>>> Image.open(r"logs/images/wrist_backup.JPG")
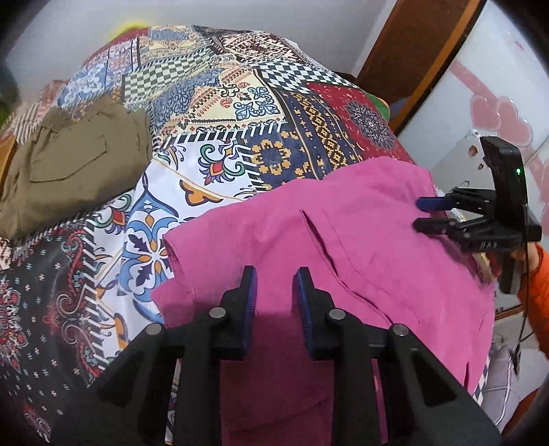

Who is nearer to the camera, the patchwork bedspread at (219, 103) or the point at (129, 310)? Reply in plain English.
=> Going with the point at (129, 310).
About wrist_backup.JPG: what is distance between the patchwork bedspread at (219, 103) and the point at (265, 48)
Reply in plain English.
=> Estimated: 0.326 metres.
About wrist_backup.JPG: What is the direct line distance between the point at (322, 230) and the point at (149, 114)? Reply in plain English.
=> About 0.296 metres, straight-line.
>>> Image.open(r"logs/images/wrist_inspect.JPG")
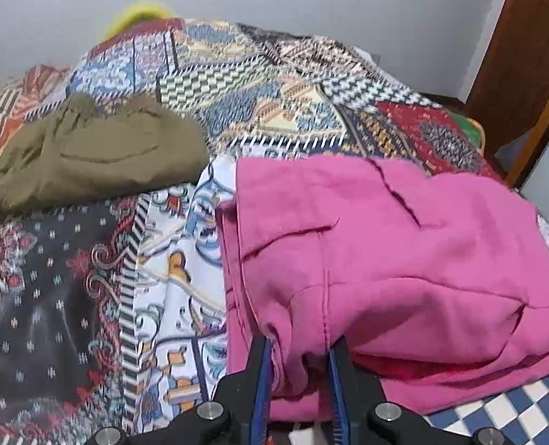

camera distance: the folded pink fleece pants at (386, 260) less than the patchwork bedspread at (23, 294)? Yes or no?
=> yes
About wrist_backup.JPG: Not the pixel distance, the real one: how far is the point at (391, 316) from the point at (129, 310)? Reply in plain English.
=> Roughly 0.179 metres.
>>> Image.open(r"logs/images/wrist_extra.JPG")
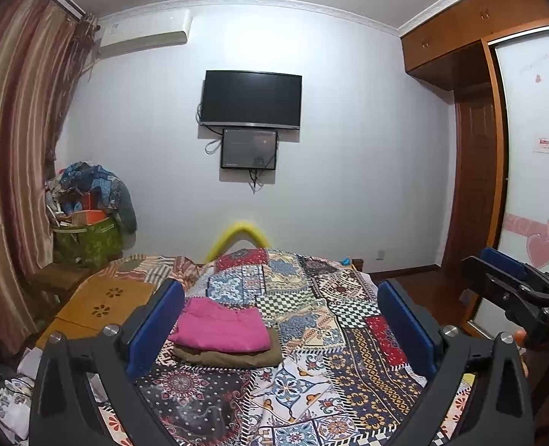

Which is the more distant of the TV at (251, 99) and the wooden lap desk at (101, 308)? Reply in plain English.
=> The TV is the more distant one.
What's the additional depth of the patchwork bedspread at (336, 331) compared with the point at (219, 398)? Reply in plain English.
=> 0.210 metres, approximately.
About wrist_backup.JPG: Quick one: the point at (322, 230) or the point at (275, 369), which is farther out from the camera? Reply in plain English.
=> The point at (322, 230) sits farther back.
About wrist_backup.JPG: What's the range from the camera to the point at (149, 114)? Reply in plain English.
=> About 0.245 metres from the camera.
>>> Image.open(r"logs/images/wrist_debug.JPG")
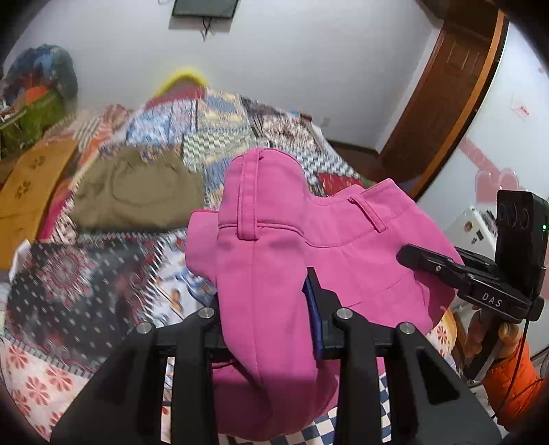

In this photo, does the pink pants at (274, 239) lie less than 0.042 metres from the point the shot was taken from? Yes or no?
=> no
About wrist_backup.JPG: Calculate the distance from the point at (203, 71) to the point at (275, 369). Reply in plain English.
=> My estimate is 0.357 metres.
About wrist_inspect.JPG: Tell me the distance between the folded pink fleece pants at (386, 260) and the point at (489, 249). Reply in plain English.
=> They're about 0.073 metres apart.
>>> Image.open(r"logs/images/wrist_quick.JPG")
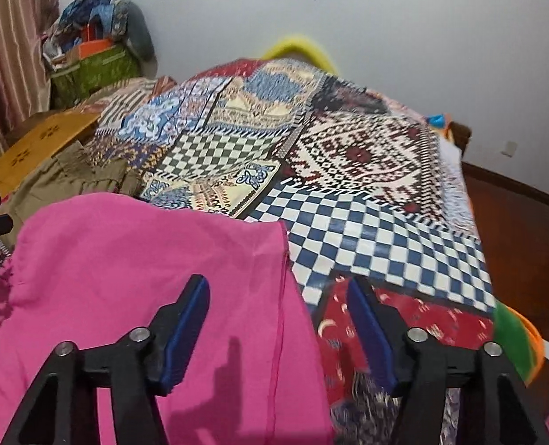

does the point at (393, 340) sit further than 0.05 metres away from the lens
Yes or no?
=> yes
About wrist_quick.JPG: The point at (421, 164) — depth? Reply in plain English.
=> 0.351 metres from the camera.
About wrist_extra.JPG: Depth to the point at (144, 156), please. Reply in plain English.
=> It's about 1.538 metres away.
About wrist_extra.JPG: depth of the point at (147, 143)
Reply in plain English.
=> Estimated at 1.520 metres.
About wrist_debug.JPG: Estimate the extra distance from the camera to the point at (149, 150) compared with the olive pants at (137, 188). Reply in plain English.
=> Roughly 0.138 metres.
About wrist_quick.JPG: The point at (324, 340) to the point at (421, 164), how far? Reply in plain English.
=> Estimated: 0.294 metres.
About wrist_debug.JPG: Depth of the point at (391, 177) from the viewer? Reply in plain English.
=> Approximately 2.036 metres.
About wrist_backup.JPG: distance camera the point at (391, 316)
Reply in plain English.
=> I'd estimate 0.123 metres.
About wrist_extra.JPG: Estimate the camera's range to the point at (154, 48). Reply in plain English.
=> That's 1.329 metres.
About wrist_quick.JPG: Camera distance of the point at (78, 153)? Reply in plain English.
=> 0.352 metres from the camera.
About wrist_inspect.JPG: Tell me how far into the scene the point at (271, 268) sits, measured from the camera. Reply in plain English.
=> Its depth is about 0.145 metres.
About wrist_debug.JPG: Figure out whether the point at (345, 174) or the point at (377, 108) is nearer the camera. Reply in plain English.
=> The point at (345, 174) is nearer the lens.
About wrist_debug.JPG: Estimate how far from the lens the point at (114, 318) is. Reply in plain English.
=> 0.181 metres or so.
